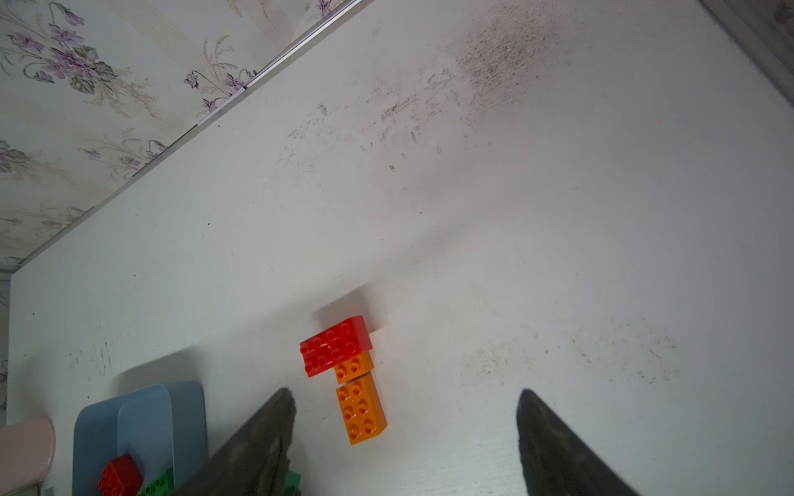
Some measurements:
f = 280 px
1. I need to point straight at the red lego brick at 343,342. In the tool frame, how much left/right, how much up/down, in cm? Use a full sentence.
To line the gripper up with the red lego brick at 343,342 in its own frame, it should move 5.2 cm to the left and 9.8 cm down.
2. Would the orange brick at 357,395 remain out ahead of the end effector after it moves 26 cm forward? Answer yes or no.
no
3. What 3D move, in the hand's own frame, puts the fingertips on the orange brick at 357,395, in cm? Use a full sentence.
The fingertips will meet the orange brick at 357,395 after a gripper-frame move of 4.0 cm to the left, 14.4 cm down and 11.1 cm forward.
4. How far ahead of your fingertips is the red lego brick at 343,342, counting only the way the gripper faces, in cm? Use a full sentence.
In the pointing direction, the distance still to close between the jaws and the red lego brick at 343,342 is 12.8 cm.
